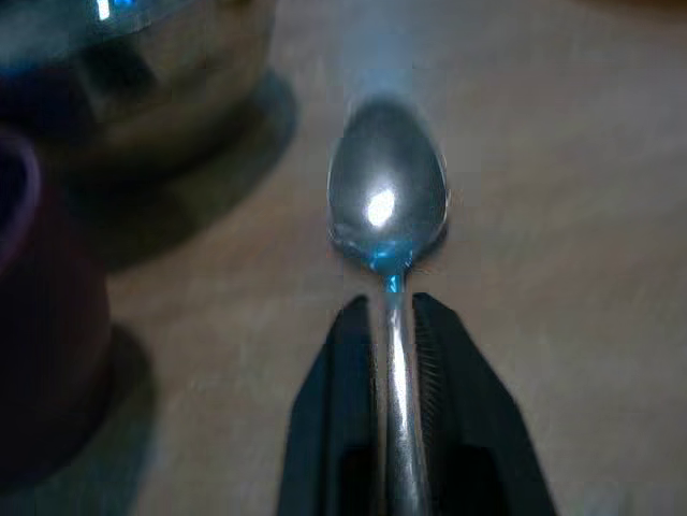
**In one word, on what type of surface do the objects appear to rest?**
Table

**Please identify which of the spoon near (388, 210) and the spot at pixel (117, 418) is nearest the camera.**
The spot at pixel (117, 418).

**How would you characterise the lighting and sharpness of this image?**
The image is dimly lit and somewhat blurry, with a few bright reflections.

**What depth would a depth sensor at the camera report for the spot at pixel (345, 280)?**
13.4 cm.

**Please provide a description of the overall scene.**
A dark two-jawed gripper is positioned around the handle of a shiny metal spoon, which points away from the camera. To the left are a dark, purplish cup-like object and a reflective, rounded metallic vessel, both only partly in view. The objects cast shadows on a light brown surface.

